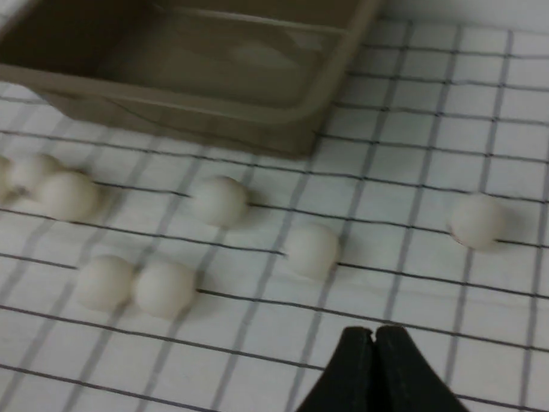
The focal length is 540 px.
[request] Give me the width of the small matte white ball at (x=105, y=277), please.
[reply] Around 0.035 m.
